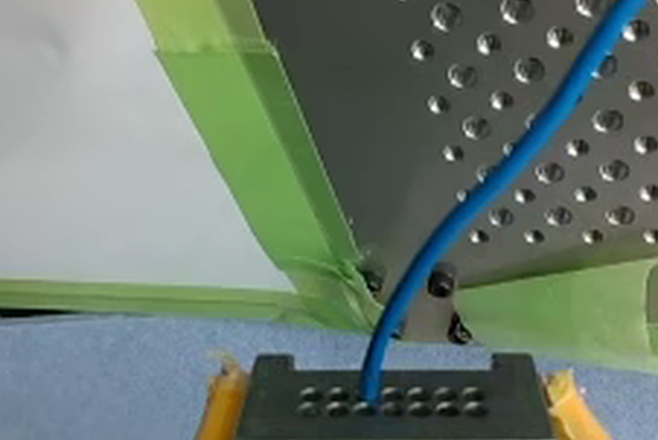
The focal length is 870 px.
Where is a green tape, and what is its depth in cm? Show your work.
Position in the image: (572, 316)
Edges: (464, 317), (644, 317)
Apparent size = 644 − 464 = 180 px
True size ≈ 7.2 cm
Depth = focal length × true size / apparent size = 870 × 7.2 / 180 = 34.8 cm
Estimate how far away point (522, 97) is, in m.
0.266
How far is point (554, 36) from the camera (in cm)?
25.1
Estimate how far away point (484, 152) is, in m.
0.288
